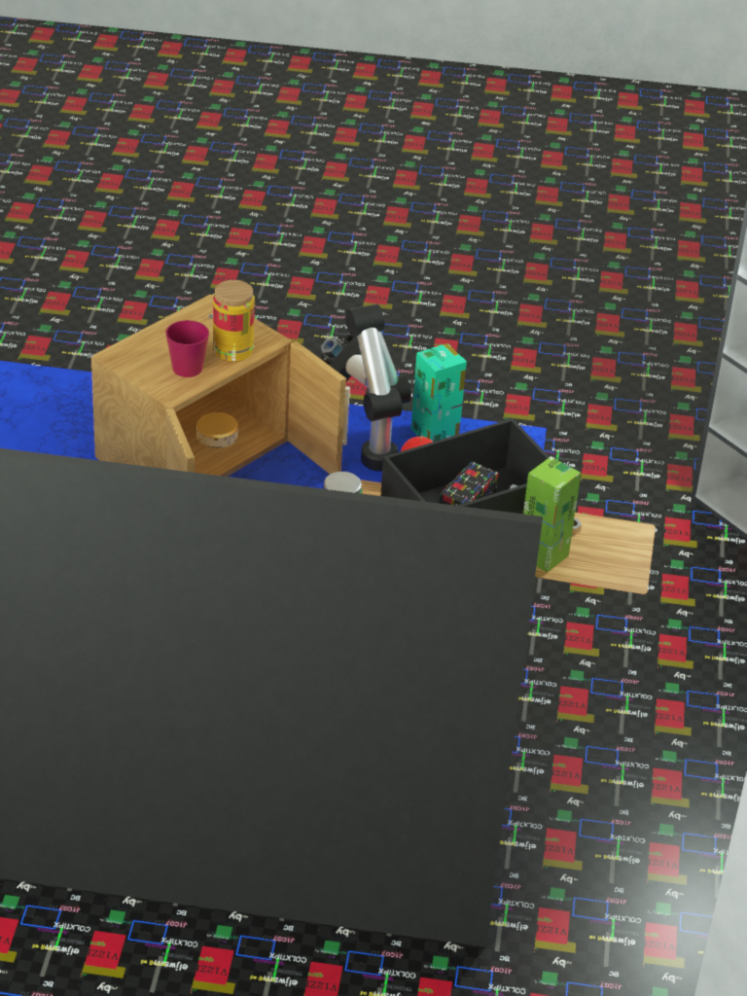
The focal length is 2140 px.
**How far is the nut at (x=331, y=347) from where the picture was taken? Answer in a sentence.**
It's roughly 4.56 m from the lens.

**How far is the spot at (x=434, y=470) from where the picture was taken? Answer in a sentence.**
It's roughly 4.30 m from the lens.

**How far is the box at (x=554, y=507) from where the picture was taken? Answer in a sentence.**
It's roughly 4.05 m from the lens.

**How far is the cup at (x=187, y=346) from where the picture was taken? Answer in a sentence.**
It's roughly 4.11 m from the lens.

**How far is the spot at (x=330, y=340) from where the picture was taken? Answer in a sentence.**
It's roughly 4.55 m from the lens.

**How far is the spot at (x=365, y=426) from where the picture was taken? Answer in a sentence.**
It's roughly 4.49 m from the lens.

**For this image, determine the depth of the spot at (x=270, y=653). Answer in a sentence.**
Its depth is about 3.83 m.

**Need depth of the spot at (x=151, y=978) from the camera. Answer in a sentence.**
It's 4.15 m away.

